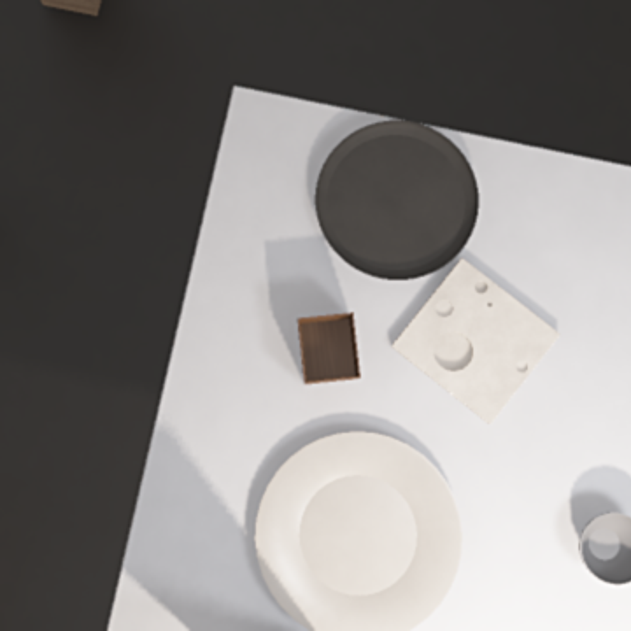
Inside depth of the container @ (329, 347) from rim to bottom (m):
0.05
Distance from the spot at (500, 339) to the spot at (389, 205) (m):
0.21
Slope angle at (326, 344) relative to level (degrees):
0
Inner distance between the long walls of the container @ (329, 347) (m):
0.06
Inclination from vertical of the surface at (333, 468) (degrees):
74
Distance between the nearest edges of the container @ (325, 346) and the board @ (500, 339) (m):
0.04
